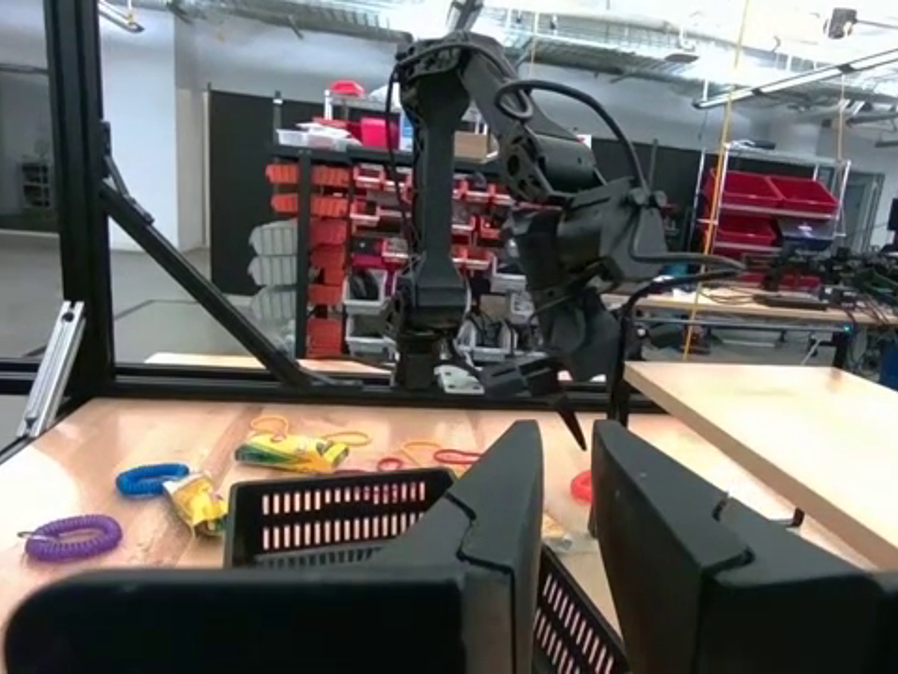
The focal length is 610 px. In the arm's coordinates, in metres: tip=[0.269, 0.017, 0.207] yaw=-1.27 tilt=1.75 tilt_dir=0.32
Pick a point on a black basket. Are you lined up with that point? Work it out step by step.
Black basket: at (304, 521)
Going straight down, the gripper lands: below the picture
Offset right in the picture ≈ -0.140 m
Offset up in the picture ≈ 0.287 m
Picture right, in the arm's axes = (cos(yaw), sin(yaw)) = (cos(-1.27), sin(-1.27)) = (0.296, -0.955)
Picture up, in the arm's axes = (-sin(yaw), cos(yaw)) = (0.955, 0.296)
Move = offset right × picture right + offset up × picture up = -0.140 × (0.296, -0.955) + 0.287 × (0.955, 0.296) = (0.233, 0.219) m
New position = tip + move = (0.269, 0.017) + (0.233, 0.219) = (0.502, 0.236) m
Length of the move = √(0.233² + 0.219²) = 0.320 m
Lined up (within 0.02 m)? 0.320 ≥ 0.02, so no
